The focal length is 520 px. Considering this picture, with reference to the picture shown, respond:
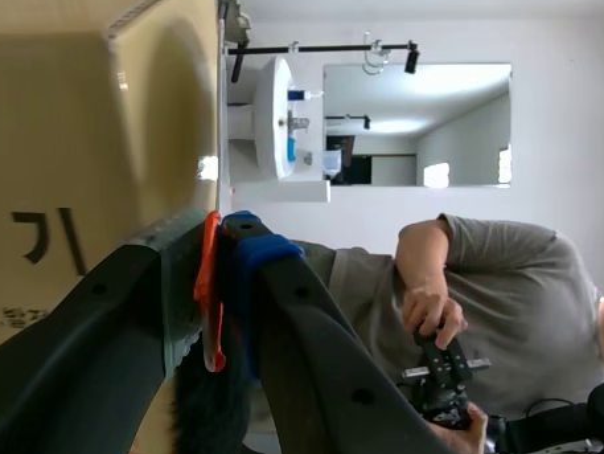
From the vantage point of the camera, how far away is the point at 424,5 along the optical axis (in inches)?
87.94

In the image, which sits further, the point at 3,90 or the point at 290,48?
the point at 290,48

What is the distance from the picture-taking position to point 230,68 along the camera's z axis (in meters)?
2.31

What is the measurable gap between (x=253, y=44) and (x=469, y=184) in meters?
1.24

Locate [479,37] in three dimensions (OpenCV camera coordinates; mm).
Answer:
(806, -865, 2392)

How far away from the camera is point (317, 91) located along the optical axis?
246.4cm

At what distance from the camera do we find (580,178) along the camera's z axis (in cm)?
240.5

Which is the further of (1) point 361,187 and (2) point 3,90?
(1) point 361,187

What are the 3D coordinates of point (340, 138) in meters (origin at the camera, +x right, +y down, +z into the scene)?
(0.190, -0.447, 2.623)

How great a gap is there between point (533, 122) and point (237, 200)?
4.589 ft

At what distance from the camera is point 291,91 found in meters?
2.41

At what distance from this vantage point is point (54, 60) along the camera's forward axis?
96mm

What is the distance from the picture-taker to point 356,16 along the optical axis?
7.733 ft

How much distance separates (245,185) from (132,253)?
7.677 ft

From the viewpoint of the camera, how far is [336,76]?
253.0 centimetres

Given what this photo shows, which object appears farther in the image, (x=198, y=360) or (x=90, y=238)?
(x=198, y=360)

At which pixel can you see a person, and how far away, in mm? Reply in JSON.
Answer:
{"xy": [494, 297], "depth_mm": 982}

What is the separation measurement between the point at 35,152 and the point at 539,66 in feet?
8.65
